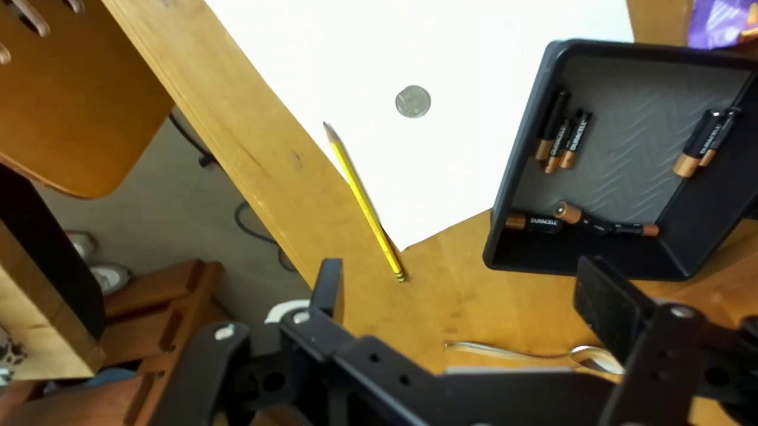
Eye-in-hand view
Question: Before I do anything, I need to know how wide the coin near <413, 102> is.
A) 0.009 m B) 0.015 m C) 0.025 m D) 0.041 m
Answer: C

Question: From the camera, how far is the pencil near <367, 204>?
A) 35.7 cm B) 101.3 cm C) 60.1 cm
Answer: A

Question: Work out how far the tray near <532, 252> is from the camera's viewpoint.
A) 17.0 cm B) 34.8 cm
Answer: B

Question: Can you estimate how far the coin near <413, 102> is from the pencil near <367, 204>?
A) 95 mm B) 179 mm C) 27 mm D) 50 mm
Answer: A

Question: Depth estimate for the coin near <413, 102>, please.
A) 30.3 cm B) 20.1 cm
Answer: A

